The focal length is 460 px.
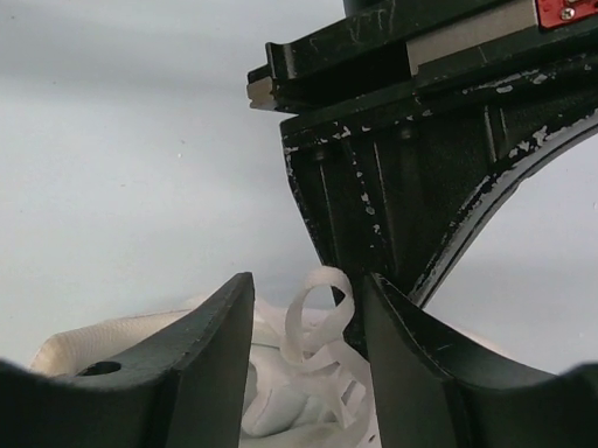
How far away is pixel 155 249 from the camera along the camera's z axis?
304mm

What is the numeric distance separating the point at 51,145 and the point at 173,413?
30.2cm

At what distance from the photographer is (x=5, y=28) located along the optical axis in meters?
0.344

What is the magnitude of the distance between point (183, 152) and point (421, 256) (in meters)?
0.245

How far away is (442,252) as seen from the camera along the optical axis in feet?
0.435

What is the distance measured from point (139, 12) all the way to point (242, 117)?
0.424 feet

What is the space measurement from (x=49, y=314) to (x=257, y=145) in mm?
187

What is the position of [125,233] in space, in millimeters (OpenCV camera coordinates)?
(-114, 7, 302)

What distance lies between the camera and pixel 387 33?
0.364 ft

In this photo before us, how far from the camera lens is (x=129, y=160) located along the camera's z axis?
32.6cm

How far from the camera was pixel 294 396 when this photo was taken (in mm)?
185

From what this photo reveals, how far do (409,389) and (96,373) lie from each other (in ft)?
0.172

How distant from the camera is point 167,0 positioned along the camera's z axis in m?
0.403

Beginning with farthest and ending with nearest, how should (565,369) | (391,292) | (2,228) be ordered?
(565,369) → (2,228) → (391,292)

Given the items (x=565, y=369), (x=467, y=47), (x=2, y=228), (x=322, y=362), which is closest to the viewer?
(x=467, y=47)

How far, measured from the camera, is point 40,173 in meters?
0.304

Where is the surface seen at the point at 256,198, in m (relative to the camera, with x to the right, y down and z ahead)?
(-0.031, -0.019, 0.341)

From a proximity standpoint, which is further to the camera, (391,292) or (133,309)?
(133,309)

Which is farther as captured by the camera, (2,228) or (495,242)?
(495,242)

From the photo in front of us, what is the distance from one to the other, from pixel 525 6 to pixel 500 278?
317 mm

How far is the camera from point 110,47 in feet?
1.191

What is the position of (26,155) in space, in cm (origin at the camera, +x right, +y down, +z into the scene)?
(-18.1, -4.5, 30.6)
